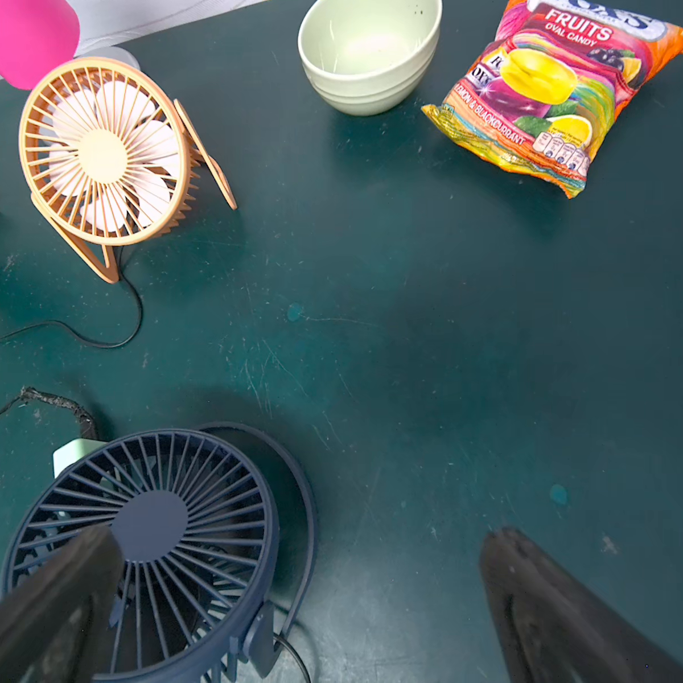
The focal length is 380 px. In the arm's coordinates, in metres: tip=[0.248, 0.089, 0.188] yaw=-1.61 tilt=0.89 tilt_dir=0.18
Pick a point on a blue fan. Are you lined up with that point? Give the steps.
Blue fan: at (179, 494)
Going straight down, the gripper lands at: (364, 524)
Error right in the image ≈ -0.092 m
Error up in the image ≈ 0.015 m
Image right, in the arm's axes = (cos(yaw), sin(yaw)) = (cos(-1.61), sin(-1.61)) = (-0.039, -0.999)
Image up, in the arm's axes = (-sin(yaw), cos(yaw)) = (0.999, -0.039)
Move = error right · image right + error up · image up = -0.092 · (-0.039, -0.999) + 0.015 · (0.999, -0.039) = (0.019, 0.091) m
Goal = tip + move = (0.248, 0.089) + (0.019, 0.091) = (0.267, 0.180) m
Distance to move = √(0.019² + 0.091²) = 0.093 m
Lined up (within 0.02 m)? 0.093 ≥ 0.02, so no
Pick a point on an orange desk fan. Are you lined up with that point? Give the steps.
Orange desk fan: at (111, 148)
Going straight down, the gripper lands at: (364, 524)
Error right in the image ≈ -0.176 m
Error up in the image ≈ 0.258 m
Image right, in the arm's axes = (cos(yaw), sin(yaw)) = (cos(-1.61), sin(-1.61)) = (-0.039, -0.999)
Image up, in the arm's axes = (-sin(yaw), cos(yaw)) = (0.999, -0.039)
Move = error right · image right + error up · image up = -0.176 · (-0.039, -0.999) + 0.258 · (0.999, -0.039) = (0.265, 0.166) m
Goal = tip + move = (0.248, 0.089) + (0.265, 0.166) = (0.513, 0.255) m
Distance to move = √(0.265² + 0.166²) = 0.313 m
Lined up (within 0.02 m)? 0.313 ≥ 0.02, so no
